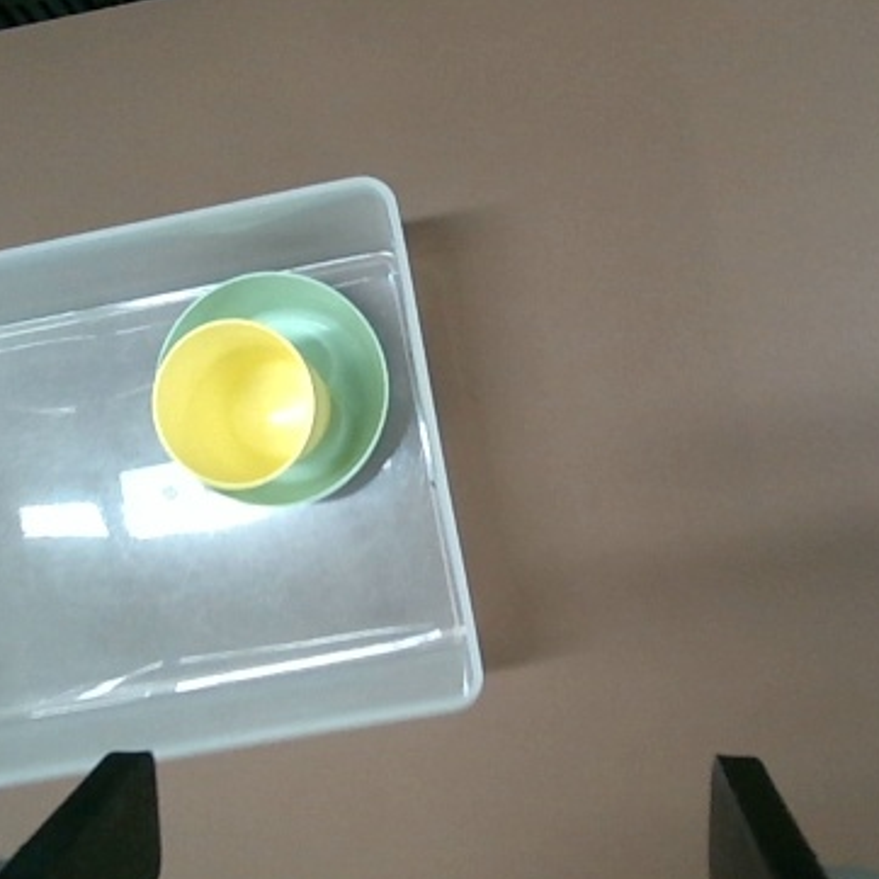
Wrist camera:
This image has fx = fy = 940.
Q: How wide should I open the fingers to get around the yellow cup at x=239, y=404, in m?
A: 0.075m.
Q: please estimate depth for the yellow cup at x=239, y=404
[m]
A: 0.443m.
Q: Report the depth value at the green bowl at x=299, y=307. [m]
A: 0.470m.
